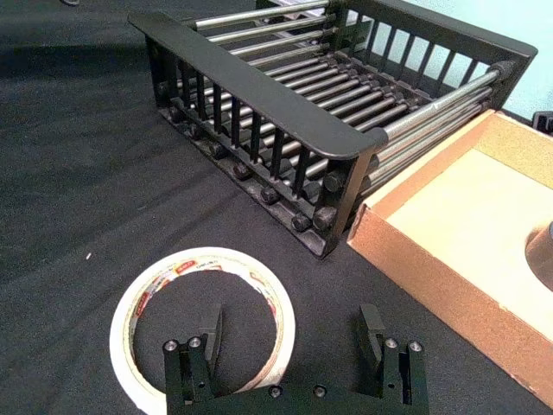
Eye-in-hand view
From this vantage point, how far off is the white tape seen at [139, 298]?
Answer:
7.2 inches
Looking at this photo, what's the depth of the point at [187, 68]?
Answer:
11.3 inches
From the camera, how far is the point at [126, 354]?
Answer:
6.2 inches
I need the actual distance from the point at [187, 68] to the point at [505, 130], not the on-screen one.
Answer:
11.3 inches
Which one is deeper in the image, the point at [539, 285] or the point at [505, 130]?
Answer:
the point at [505, 130]
